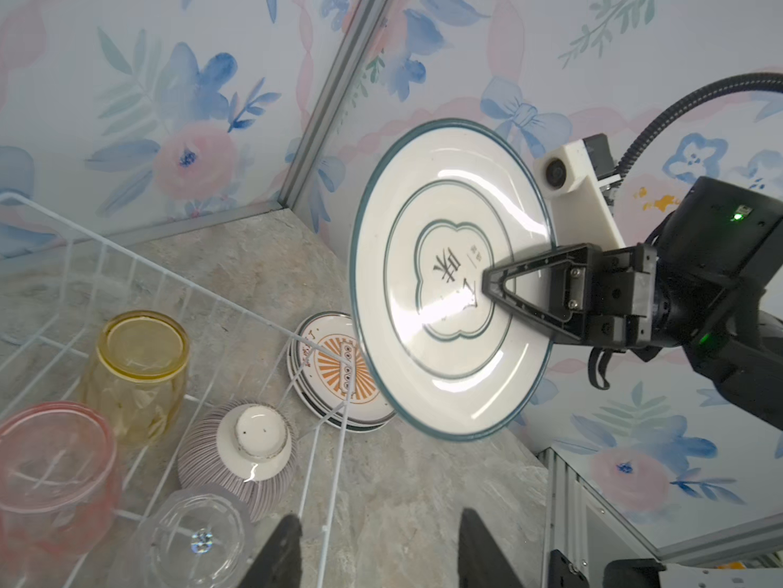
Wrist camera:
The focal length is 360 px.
The pink tumbler @ (47,477) sits 21.9 centimetres from the gripper's fingertips.
The white plate @ (451,216) lies roughly 18.2 centimetres from the fingertips.
